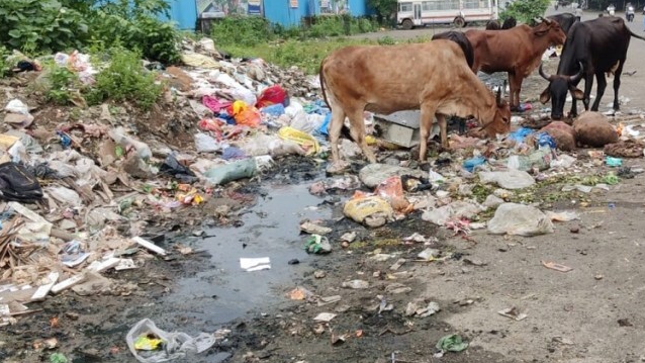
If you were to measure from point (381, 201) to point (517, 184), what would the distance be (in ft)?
4.86

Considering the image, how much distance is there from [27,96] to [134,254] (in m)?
4.07

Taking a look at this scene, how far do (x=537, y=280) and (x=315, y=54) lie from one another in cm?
1606

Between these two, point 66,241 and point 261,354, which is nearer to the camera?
point 261,354

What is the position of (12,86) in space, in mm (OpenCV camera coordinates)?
(-3912, -1221, 9530)

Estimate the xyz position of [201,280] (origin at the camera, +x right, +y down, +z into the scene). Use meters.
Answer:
(-0.89, 0.73, 5.53)

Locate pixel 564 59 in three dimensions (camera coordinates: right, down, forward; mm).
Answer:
(3593, -1813, 10296)

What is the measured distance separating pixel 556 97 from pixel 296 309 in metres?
6.29

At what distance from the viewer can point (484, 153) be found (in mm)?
8555

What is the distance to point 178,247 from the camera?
20.7 ft

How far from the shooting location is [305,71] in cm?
1660

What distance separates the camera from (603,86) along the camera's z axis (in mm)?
10949

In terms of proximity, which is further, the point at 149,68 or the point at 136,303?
the point at 149,68

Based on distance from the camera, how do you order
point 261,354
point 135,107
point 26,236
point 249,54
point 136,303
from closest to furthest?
point 261,354
point 136,303
point 26,236
point 135,107
point 249,54

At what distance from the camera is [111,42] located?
12751 millimetres

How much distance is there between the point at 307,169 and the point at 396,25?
42.7m

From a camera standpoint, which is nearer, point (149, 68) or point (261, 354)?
point (261, 354)

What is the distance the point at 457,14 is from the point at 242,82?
36417mm

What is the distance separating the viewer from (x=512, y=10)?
36.6m

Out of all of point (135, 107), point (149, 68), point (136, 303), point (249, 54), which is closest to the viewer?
point (136, 303)

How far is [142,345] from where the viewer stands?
4.40 metres

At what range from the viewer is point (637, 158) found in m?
7.91

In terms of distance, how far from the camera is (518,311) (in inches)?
172
